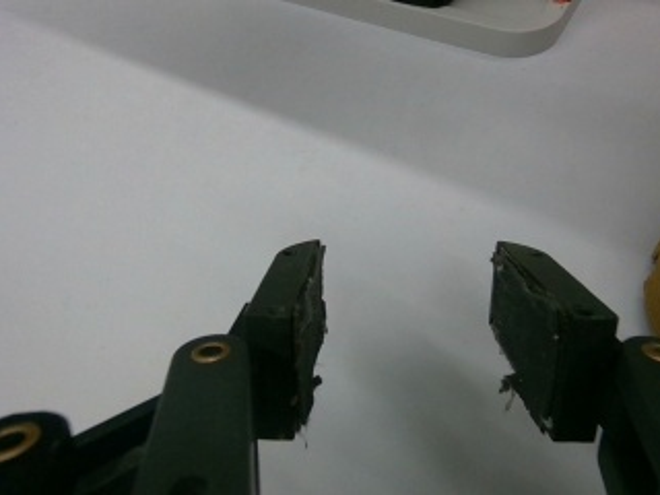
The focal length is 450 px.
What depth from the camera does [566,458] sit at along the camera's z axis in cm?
10.3

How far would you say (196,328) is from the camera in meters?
0.14

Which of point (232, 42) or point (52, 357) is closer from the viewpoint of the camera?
point (52, 357)

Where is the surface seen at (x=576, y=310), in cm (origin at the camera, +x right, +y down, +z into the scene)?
(3.9, 1.0, 6.7)

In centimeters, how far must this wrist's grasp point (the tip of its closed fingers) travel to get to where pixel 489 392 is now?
4.0

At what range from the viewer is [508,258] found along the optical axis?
88mm

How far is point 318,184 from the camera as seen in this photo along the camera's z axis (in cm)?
16.4

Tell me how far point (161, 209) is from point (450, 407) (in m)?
0.12

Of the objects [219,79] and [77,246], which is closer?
[77,246]

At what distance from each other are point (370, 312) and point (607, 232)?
0.08m

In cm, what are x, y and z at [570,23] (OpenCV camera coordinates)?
(11.1, -10.3, 19.7)

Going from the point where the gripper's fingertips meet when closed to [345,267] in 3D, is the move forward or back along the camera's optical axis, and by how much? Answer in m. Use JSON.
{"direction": "forward", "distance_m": 0.032}

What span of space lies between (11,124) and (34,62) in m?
0.05

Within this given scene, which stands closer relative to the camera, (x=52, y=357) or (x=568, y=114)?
(x=52, y=357)

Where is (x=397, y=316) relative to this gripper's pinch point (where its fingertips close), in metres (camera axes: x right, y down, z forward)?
(0.001, 0.014, 0.020)

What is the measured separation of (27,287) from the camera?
157 millimetres

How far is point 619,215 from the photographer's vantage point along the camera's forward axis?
138mm

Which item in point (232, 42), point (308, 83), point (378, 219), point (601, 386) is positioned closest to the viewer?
point (601, 386)

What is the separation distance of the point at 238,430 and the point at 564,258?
116 millimetres

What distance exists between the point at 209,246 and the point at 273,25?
0.13 metres

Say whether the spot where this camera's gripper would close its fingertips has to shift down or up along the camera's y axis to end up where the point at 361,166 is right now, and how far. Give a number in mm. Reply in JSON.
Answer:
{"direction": "up", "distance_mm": 37}

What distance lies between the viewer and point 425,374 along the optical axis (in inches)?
4.74

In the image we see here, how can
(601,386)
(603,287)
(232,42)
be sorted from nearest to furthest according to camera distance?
(601,386) → (603,287) → (232,42)

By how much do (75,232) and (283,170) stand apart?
77 millimetres

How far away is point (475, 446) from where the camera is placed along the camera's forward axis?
0.11m

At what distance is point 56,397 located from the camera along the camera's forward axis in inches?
5.27

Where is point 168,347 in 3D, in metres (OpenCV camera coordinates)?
(-0.047, 0.030, 0.137)
